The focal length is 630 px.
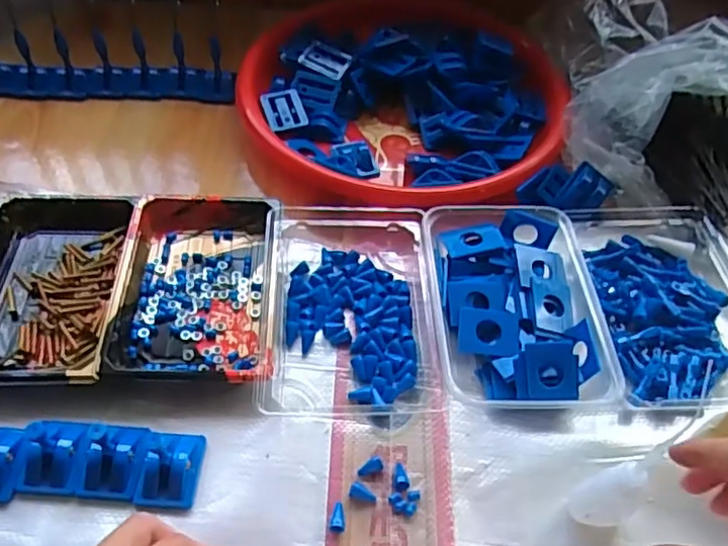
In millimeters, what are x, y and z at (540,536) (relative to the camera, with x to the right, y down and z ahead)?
(103, 153, 366)

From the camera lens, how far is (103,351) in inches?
16.04

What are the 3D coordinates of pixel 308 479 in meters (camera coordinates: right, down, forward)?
(-0.033, 0.125, 0.381)

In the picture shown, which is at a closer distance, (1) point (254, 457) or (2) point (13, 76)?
(1) point (254, 457)

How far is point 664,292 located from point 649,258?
0.043 m

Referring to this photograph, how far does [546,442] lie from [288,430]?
16.6cm

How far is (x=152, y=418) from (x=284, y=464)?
0.299 feet

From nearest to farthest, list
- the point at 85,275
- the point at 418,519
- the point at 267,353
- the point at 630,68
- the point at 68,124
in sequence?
the point at 418,519 → the point at 267,353 → the point at 85,275 → the point at 630,68 → the point at 68,124

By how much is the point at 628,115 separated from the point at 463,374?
26.5 cm

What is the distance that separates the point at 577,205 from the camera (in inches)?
20.65

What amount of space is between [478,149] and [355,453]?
0.301 m

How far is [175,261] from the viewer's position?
1.572 ft

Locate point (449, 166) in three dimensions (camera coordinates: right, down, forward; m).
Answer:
(0.072, -0.090, 0.532)

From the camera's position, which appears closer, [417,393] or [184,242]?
[417,393]

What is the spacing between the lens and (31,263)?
0.472m

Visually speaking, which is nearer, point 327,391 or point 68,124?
point 327,391

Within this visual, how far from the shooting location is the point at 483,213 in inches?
19.21

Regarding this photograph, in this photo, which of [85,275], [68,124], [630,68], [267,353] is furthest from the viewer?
[68,124]

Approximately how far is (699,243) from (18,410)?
50.5cm

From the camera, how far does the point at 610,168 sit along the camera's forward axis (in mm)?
543

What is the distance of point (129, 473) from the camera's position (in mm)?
368

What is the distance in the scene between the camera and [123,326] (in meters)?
0.431

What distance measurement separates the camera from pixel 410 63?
1.966 ft
